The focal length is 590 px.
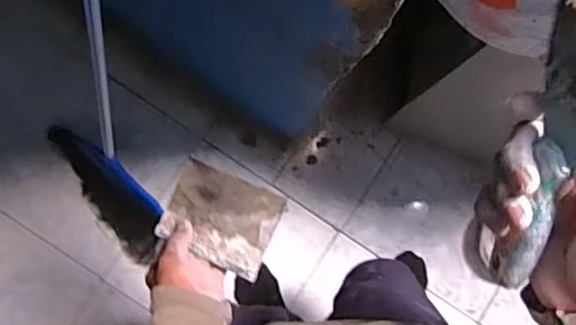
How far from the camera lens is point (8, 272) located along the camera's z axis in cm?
136.4

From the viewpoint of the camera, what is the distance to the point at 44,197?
1.38 meters

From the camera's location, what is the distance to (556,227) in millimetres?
366

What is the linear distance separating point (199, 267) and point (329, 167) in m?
0.86

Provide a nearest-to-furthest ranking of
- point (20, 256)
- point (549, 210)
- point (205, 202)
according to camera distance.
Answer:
point (549, 210) < point (205, 202) < point (20, 256)

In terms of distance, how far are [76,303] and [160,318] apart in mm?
971

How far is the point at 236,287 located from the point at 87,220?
384 mm

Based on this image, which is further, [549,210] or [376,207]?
[376,207]

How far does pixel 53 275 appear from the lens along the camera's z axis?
54.33 inches

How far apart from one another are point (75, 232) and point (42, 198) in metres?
0.11

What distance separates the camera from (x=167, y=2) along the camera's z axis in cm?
124.2

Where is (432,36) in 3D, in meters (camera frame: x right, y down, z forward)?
(0.325, -0.282, 1.314)

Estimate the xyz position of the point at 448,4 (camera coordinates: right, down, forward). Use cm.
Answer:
(19.9, -19.6, 72.6)

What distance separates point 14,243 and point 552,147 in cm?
130.8

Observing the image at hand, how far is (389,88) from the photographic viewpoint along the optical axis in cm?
139.5

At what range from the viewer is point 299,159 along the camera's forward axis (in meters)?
1.41

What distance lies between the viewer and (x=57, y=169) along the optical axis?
54.58 inches

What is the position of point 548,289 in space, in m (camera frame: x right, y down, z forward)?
(0.165, 0.080, 0.372)

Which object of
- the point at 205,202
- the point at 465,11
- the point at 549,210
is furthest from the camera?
the point at 465,11

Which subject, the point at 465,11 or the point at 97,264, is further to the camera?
the point at 97,264

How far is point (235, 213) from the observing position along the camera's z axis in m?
0.60

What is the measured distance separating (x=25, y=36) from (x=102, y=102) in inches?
22.48

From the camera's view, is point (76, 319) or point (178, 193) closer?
point (178, 193)
